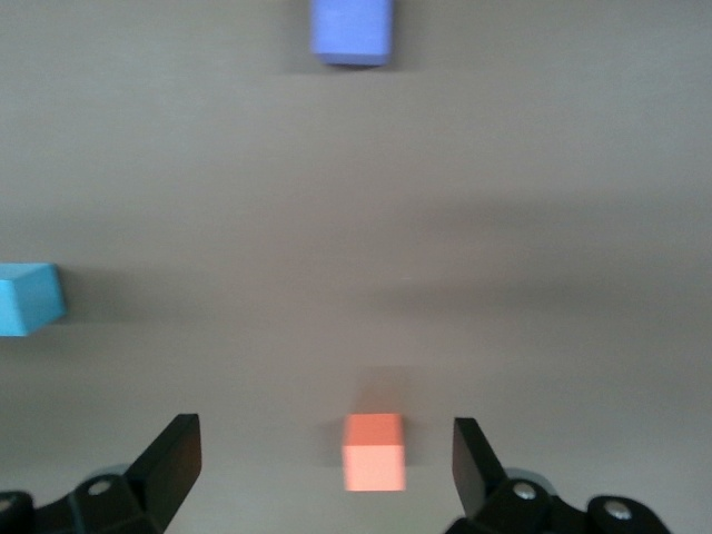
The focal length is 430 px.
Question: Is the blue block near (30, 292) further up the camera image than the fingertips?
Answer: Yes.

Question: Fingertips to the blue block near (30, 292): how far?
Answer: 0.436 metres.

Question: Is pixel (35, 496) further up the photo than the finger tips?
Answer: No.

